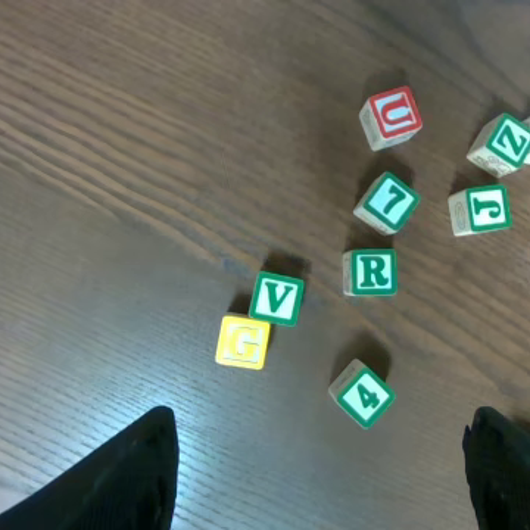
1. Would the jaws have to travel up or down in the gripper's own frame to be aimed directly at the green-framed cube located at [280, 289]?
down
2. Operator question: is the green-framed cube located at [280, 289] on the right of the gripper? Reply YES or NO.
NO
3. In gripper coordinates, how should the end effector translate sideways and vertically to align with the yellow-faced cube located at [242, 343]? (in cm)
5 centimeters to the left, 10 centimeters down
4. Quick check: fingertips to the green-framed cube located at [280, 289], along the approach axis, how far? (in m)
0.20 meters
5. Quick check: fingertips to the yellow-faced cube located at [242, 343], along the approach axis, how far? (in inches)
7 inches
